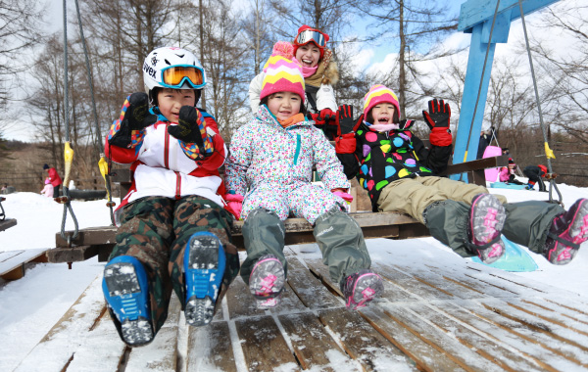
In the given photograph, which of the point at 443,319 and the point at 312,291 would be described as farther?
the point at 312,291

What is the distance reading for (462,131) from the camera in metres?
5.18

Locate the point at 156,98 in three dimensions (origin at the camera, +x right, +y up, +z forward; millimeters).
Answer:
(-844, 538, 2227)

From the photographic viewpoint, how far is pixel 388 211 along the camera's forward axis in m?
2.23

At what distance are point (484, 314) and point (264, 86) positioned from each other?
2031 millimetres

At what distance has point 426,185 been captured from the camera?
240 cm

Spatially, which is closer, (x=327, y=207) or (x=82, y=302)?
(x=327, y=207)

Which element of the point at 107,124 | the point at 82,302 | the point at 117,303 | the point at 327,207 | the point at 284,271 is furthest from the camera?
the point at 107,124

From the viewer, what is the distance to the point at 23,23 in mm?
12344

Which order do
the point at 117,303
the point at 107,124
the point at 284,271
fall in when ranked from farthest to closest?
the point at 107,124 → the point at 284,271 → the point at 117,303

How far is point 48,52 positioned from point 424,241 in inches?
634

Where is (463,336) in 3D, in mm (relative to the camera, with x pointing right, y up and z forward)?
(840, -747, 1804)

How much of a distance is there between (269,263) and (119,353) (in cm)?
85

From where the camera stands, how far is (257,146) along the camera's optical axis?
241 cm

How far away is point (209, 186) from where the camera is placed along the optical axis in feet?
6.67

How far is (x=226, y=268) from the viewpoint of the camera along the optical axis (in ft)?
4.77

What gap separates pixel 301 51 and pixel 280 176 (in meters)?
1.98

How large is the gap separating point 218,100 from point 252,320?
11818 millimetres

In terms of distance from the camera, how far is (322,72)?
12.6 feet

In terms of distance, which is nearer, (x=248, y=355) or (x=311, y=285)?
(x=248, y=355)

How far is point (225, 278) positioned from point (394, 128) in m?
2.04

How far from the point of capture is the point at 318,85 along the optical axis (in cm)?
386

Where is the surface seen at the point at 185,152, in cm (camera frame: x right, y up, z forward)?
(-57, 18, 190)
